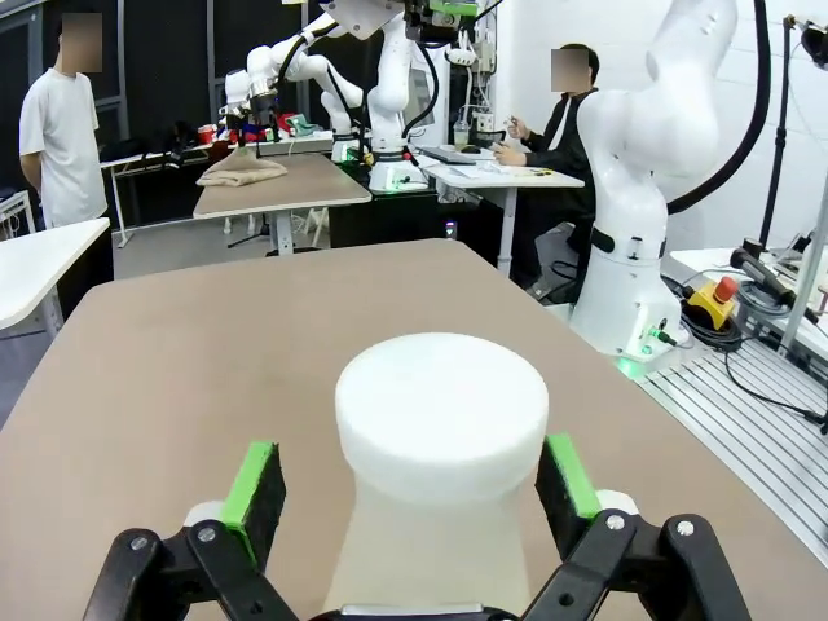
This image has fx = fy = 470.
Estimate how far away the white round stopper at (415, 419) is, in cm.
10.6
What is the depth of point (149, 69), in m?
3.494
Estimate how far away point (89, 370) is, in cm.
40.4
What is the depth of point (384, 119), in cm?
153.4
